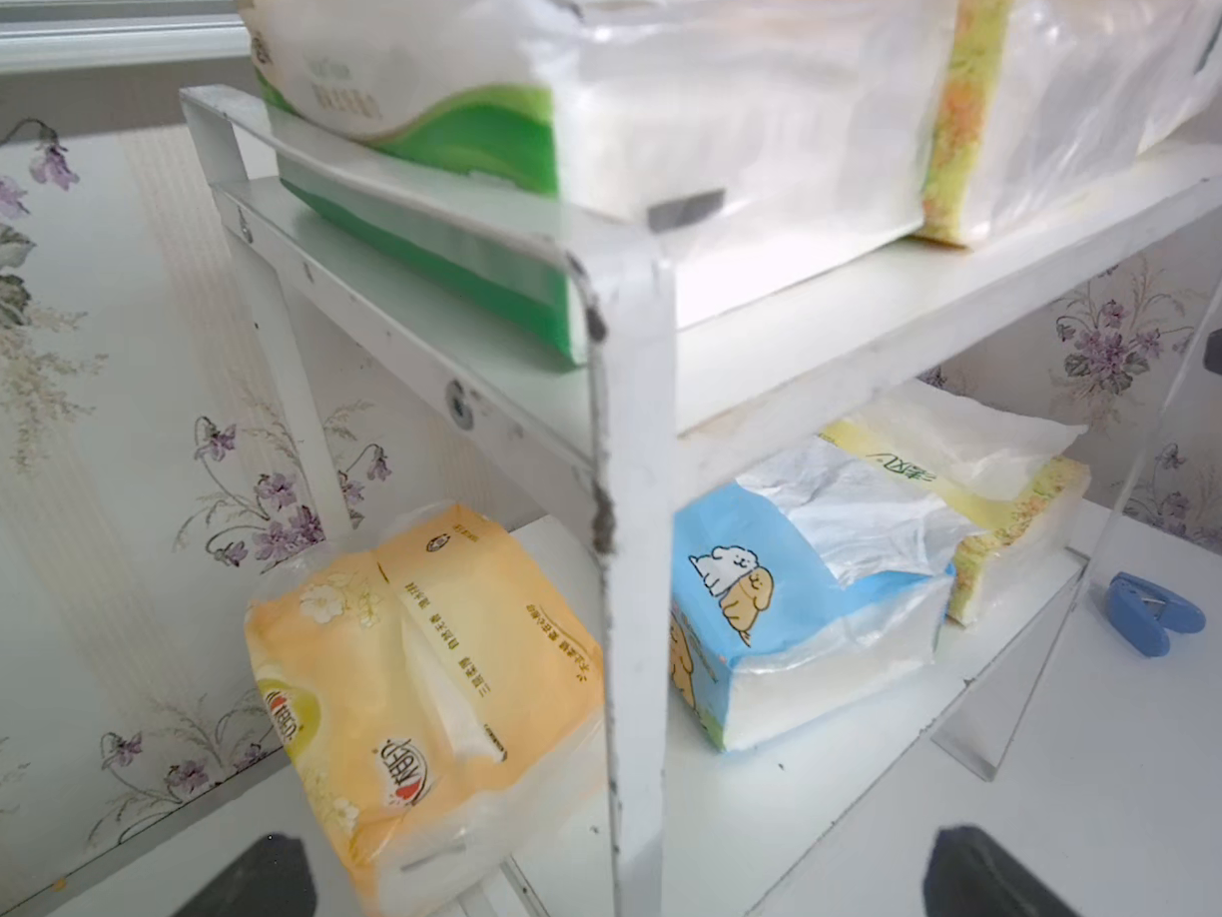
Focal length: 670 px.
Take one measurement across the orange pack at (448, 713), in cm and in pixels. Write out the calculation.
Physical size ≈ 12.7 cm
Edges: (364, 551), (518, 848)
Size in pixels = √((518 - 364)² + (848 - 551)²) = 335 px
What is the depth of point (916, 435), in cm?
33.9
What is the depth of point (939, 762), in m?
0.427
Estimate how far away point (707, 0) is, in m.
0.095
